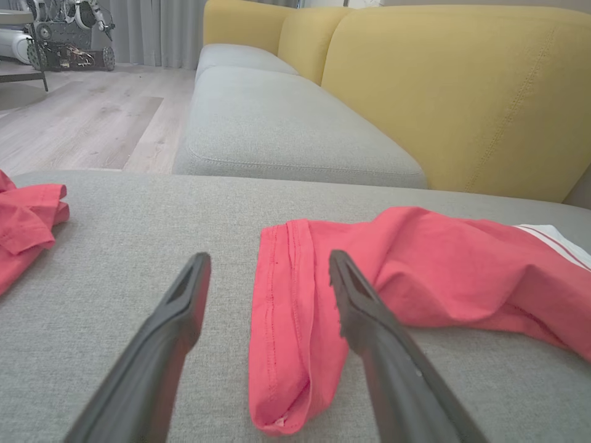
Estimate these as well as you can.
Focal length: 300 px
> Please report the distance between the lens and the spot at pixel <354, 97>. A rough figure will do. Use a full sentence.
From the viewpoint of this photo, the spot at pixel <354, 97> is 118 cm away.
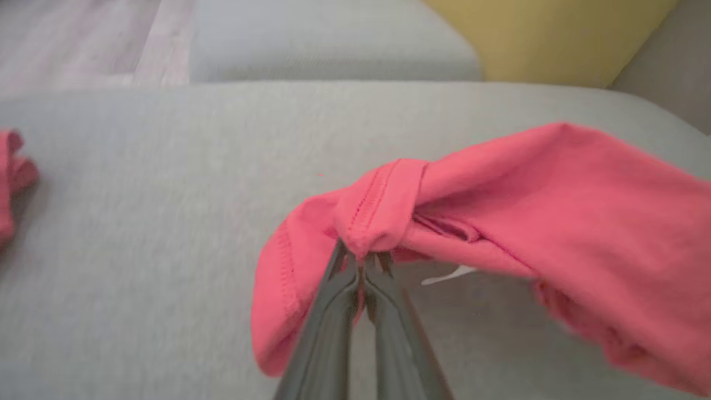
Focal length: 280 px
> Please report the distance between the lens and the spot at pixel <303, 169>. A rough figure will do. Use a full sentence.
From the viewpoint of this photo, the spot at pixel <303, 169> is 23 cm away.
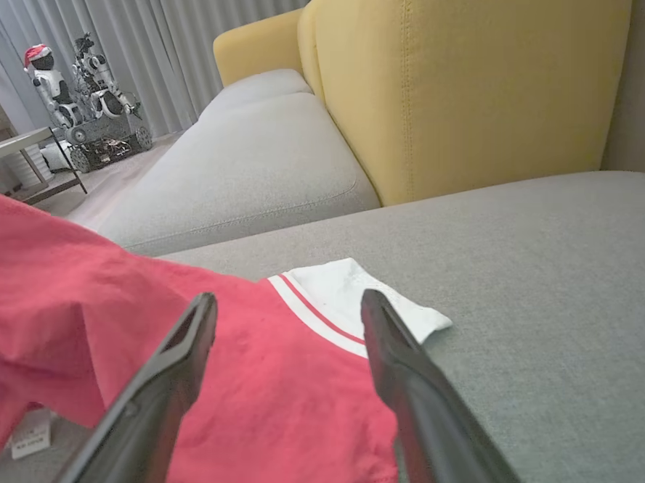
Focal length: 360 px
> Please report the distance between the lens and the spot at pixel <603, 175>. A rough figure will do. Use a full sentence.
From the viewpoint of this photo, the spot at pixel <603, 175> is 45 cm away.
